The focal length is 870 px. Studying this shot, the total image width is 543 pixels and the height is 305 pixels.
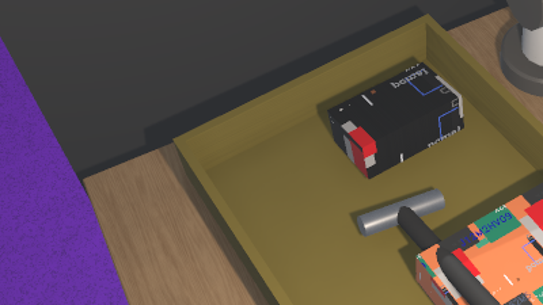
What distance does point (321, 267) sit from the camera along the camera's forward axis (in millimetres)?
1072

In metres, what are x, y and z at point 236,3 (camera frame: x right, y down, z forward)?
(-0.045, -0.200, 1.183)

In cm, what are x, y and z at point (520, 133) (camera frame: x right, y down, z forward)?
(32.3, -2.5, 110.7)

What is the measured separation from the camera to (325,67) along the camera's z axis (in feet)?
3.897

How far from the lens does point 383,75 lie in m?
1.247

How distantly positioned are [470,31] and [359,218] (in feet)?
1.297

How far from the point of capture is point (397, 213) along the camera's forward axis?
106.7 centimetres

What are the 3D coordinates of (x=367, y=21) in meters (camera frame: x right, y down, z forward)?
(0.143, -0.197, 1.300)

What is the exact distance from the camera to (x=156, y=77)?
1222 mm

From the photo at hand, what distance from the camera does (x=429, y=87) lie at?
3.757 feet

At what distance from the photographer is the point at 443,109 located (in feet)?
3.671

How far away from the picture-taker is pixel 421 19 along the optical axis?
1219 mm

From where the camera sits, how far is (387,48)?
3.975 ft
